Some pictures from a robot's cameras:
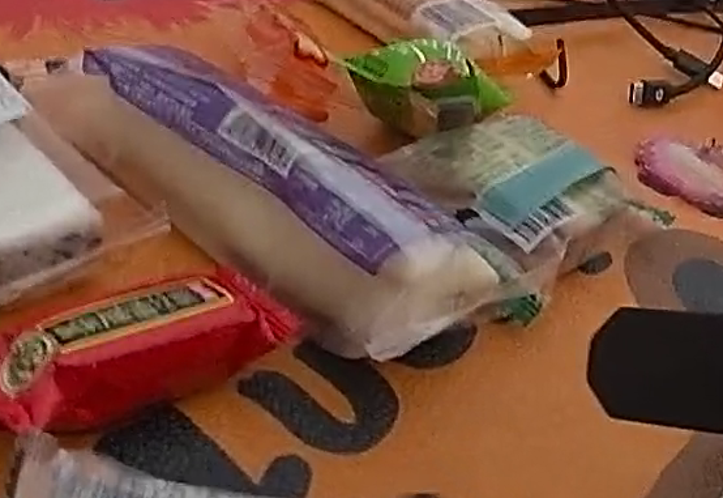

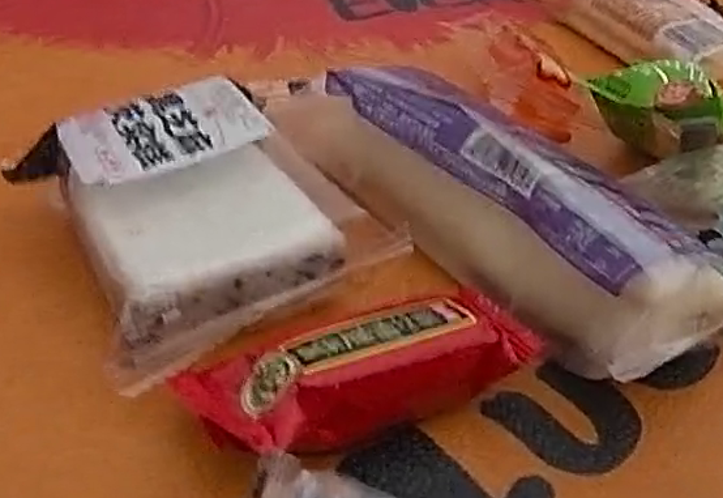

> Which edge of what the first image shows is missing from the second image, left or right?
right
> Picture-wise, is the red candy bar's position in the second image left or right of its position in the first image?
right
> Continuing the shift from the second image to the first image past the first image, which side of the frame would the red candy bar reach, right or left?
left
